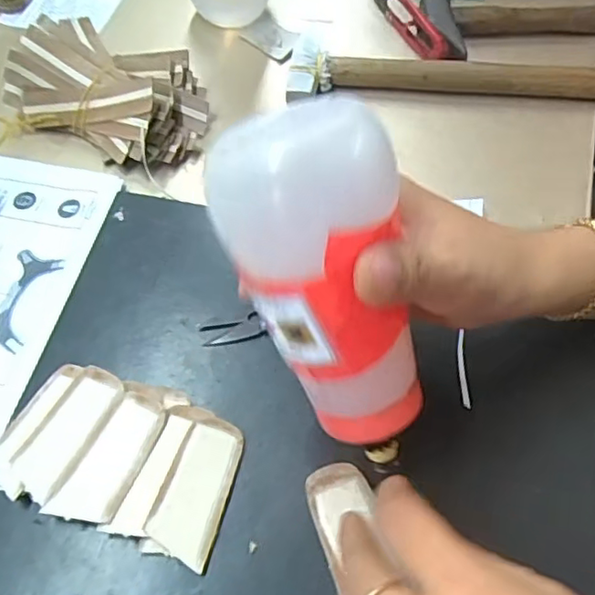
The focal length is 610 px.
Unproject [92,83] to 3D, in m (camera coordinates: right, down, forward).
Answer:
(-0.146, -0.152, 0.439)

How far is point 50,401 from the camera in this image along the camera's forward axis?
1.045 feet

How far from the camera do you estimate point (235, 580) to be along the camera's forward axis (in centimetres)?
28.1

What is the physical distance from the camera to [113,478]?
0.961ft

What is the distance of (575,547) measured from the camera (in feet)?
0.900

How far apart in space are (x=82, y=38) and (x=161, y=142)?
0.107m

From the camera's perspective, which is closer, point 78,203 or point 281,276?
point 281,276

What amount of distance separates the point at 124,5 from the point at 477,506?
1.646 ft

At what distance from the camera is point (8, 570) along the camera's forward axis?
0.935 ft

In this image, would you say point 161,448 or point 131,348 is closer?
point 161,448

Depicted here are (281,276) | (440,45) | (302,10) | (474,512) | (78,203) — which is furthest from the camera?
(302,10)

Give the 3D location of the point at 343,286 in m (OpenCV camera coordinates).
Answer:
(0.015, -0.004, 0.201)

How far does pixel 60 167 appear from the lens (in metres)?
0.443

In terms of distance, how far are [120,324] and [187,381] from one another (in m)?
0.056

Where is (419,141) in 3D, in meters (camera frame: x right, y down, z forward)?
(0.089, -0.114, 0.451)

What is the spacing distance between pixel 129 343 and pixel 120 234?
7.8 centimetres

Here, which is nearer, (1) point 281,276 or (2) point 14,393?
(1) point 281,276

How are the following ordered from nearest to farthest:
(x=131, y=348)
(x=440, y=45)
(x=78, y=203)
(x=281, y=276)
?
(x=281, y=276) < (x=131, y=348) < (x=78, y=203) < (x=440, y=45)

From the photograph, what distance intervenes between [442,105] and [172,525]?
0.359 metres

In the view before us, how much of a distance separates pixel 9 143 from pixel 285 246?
0.350 m

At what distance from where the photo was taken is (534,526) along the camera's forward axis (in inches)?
11.11

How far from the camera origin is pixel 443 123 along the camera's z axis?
1.520ft

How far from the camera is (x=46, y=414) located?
31.4 cm
